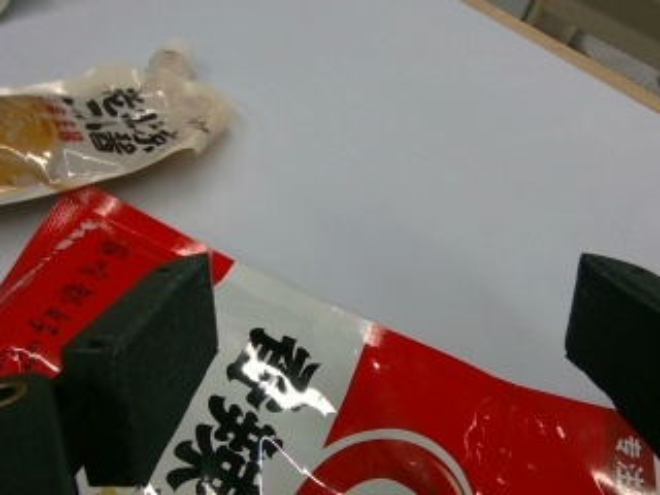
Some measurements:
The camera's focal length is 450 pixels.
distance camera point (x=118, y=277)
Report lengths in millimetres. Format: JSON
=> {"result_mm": 148}
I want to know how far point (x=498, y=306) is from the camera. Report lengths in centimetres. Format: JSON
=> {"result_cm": 18.7}
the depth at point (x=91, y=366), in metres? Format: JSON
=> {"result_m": 0.063}
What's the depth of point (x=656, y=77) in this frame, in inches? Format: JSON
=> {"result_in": 60.5}
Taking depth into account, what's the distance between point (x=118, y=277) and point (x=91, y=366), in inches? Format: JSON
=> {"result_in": 3.6}
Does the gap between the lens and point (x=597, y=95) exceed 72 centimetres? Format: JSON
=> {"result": false}
